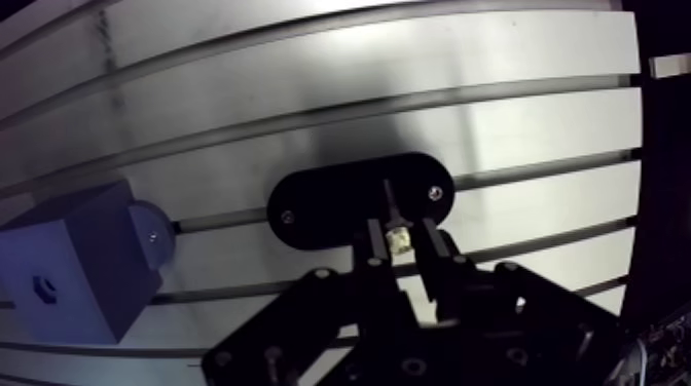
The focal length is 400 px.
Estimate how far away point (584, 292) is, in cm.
24.5
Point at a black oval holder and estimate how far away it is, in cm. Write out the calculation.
Pixel: (339, 202)
Endpoints: (268, 217), (454, 185)
Apparent size = √((454 − 268)² + (217 − 185)²) = 189 px
Actual size ≈ 10.3 cm
Depth = focal length × actual size ÷ apparent size = 400 × 10.3 ÷ 189 = 21.8 cm
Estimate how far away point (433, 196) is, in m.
0.208
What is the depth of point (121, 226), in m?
0.209
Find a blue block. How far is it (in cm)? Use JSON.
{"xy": [71, 269], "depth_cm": 16.6}
